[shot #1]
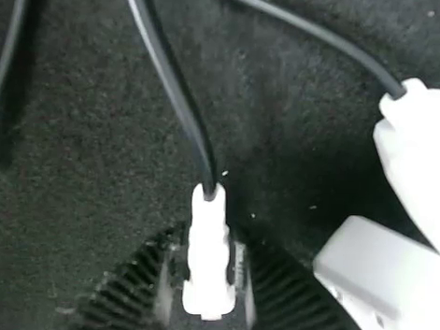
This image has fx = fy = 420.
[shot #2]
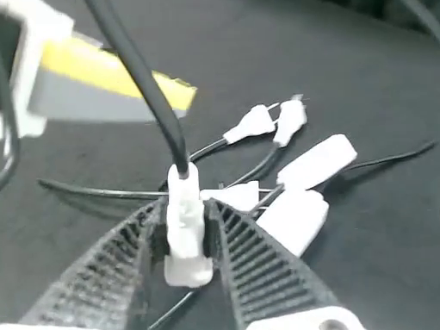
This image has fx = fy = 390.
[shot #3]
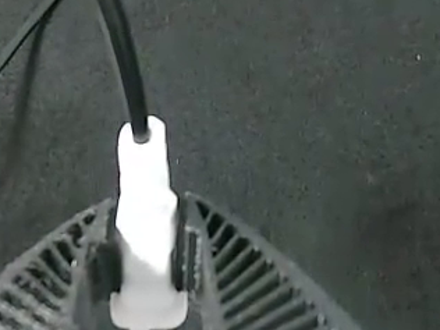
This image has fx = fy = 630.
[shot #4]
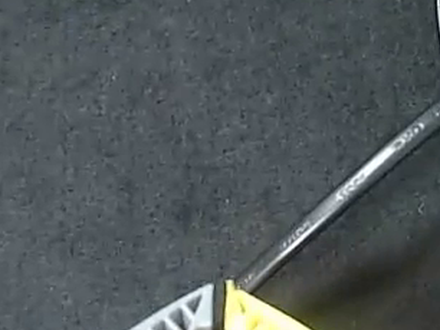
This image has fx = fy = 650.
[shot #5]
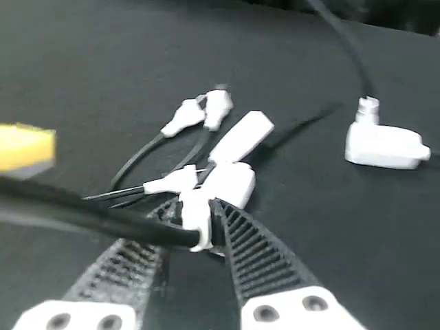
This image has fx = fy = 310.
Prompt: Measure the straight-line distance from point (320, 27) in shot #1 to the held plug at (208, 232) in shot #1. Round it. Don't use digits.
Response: six centimetres

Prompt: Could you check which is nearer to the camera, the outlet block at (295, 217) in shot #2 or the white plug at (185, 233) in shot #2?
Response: the white plug

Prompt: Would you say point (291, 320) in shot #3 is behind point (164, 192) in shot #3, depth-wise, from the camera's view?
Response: no

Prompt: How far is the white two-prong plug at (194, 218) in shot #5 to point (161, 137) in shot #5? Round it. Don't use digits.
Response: eighteen centimetres

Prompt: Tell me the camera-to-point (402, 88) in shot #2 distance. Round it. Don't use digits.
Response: thirty-five centimetres

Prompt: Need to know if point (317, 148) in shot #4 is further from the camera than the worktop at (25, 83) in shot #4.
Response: no

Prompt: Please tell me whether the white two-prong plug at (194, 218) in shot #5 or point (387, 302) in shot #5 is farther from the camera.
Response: point (387, 302) in shot #5

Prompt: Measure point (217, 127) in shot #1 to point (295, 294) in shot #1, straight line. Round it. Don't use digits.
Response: four centimetres

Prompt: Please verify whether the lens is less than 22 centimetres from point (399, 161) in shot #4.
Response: yes

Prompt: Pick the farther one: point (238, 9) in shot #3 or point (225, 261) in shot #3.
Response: point (238, 9) in shot #3

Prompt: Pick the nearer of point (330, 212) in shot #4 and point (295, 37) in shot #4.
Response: point (330, 212) in shot #4

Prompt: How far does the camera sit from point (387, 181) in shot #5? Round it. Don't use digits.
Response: twenty-five centimetres

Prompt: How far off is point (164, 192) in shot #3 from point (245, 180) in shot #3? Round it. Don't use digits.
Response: eleven centimetres

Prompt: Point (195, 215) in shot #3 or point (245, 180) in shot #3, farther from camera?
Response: point (245, 180) in shot #3

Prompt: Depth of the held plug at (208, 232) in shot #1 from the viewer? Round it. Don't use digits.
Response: eleven centimetres

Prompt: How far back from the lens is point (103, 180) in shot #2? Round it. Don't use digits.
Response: twenty-eight centimetres

